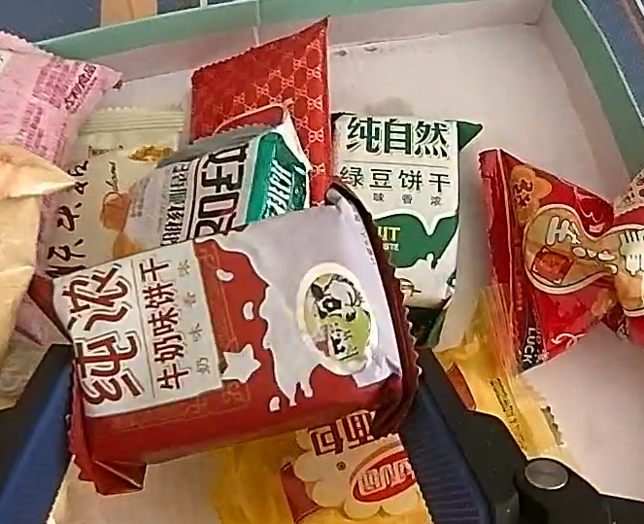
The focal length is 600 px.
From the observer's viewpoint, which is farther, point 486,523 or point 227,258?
point 227,258

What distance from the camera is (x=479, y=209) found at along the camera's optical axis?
19.7 cm

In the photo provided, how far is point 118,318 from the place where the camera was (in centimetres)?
10.6

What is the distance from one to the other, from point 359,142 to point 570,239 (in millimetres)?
70

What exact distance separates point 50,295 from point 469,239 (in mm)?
133

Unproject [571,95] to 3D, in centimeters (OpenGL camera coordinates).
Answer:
(10.1, 6.2, -21.6)

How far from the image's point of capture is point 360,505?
0.133m

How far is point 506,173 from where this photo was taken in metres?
0.188

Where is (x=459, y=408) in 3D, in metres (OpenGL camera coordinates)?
(0.023, -0.025, -0.096)

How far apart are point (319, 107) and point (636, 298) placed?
108 mm

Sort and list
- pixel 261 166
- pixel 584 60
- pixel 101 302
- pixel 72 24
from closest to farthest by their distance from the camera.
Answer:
pixel 101 302 < pixel 261 166 < pixel 584 60 < pixel 72 24

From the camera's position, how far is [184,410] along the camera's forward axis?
0.101 meters

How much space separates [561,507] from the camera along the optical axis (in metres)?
0.073

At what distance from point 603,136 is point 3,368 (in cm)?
20.7

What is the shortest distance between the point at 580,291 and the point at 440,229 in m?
0.048

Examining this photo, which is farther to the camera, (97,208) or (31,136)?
(97,208)

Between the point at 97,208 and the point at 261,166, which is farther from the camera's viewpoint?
the point at 97,208

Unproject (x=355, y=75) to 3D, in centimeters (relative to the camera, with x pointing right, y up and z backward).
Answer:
(1.4, 7.0, -21.7)

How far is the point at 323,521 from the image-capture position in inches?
5.25

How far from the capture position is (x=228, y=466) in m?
0.148

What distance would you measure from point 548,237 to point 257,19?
0.124 metres

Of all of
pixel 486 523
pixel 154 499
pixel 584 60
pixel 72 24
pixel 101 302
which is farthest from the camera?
pixel 72 24

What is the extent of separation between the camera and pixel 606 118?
0.200 meters
